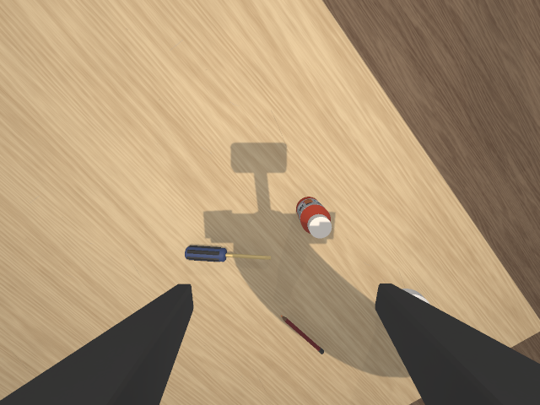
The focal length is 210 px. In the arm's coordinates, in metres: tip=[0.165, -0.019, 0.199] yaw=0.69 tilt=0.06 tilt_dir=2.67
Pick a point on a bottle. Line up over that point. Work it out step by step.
Bottle: pixel (314, 217)
Spot straight below the gripper: (276, 197)
Offset right in the image ≈ 0.048 m
Offset up in the image ≈ -0.007 m
Image right, in the arm's axes = (cos(yaw), sin(yaw)) = (cos(0.69), sin(0.69)) = (0.771, 0.637)
Image up, in the arm's axes = (-sin(yaw), cos(yaw)) = (-0.637, 0.771)
Move = offset right × image right + offset up × image up = 0.048 × (0.771, 0.637) + (-0.007) × (-0.637, 0.771) = (0.041, 0.025) m
Goal = tip + move = (0.165, -0.019) + (0.041, 0.025) = (0.206, 0.006) m
Distance to move = √(0.041² + 0.025²) = 0.048 m
Lined up before moving (within 0.02 m)? 0.048 ≥ 0.02, so no
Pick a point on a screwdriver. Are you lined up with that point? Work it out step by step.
Screwdriver: pixel (215, 254)
Spot straight below the gripper: (276, 197)
Offset right in the image ≈ -0.107 m
Offset up in the image ≈ -0.097 m
Image right, in the arm's axes = (cos(yaw), sin(yaw)) = (cos(0.69), sin(0.69)) = (0.771, 0.637)
Image up, in the arm's axes = (-sin(yaw), cos(yaw)) = (-0.637, 0.771)
Move = offset right × image right + offset up × image up = -0.107 × (0.771, 0.637) + (-0.097) × (-0.637, 0.771) = (-0.021, -0.143) m
Goal = tip + move = (0.165, -0.019) + (-0.021, -0.143) = (0.144, -0.162) m
Distance to move = √((-0.021)² + (-0.143)²) = 0.145 m
Lined up (within 0.02 m)? 0.145 ≥ 0.02, so no
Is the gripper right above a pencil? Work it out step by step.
Pencil: pixel (303, 335)
Spot straight below the gripper: (276, 197)
Offset right in the image ≈ 0.055 m
Offset up in the image ≈ -0.282 m
Image right, in the arm's axes = (cos(yaw), sin(yaw)) = (cos(0.69), sin(0.69)) = (0.771, 0.637)
Image up, in the arm's axes = (-sin(yaw), cos(yaw)) = (-0.637, 0.771)
Move = offset right × image right + offset up × image up = 0.055 × (0.771, 0.637) + (-0.282) × (-0.637, 0.771) = (0.222, -0.182) m
Goal = tip + move = (0.165, -0.019) + (0.222, -0.182) = (0.387, -0.201) m
Distance to move = √(0.222² + (-0.182)²) = 0.287 m
Lined up (within 0.02 m)? 0.287 ≥ 0.02, so no
